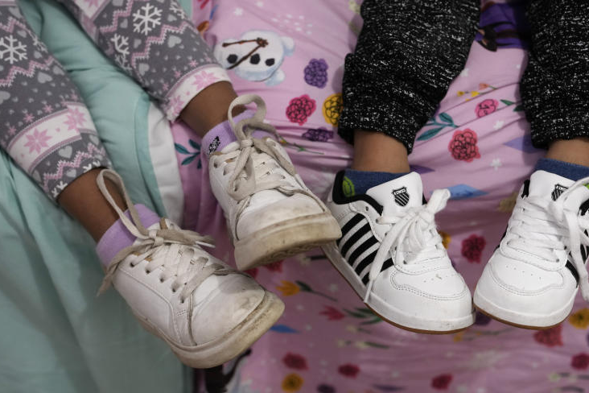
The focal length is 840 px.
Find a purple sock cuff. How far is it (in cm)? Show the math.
Location: (224, 134)
Edges: (200, 146), (253, 113)
Size in pixels = √((253 - 200)² + (146 - 113)²) = 62 px
Physical size ≈ 4.9 cm
Depth = focal length × physical size / size in pixels = 840 × 4.9 / 62 = 66.4 cm
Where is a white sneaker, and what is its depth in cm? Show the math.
Location: (187, 291)
Edges: (96, 181), (248, 345)
Size in pixels = √((248 - 96)² + (345 - 181)²) = 224 px
Physical size ≈ 16.9 cm
Depth = focal length × physical size / size in pixels = 840 × 16.9 / 224 = 63.4 cm
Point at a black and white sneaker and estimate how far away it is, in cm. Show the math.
Location: (399, 255)
Edges: (341, 171), (449, 331)
Size in pixels = √((449 - 341)² + (331 - 171)²) = 193 px
Physical size ≈ 14.7 cm
Depth = focal length × physical size / size in pixels = 840 × 14.7 / 193 = 64.0 cm
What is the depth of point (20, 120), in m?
0.660
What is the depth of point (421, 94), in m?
0.681
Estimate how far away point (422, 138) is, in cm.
70.0
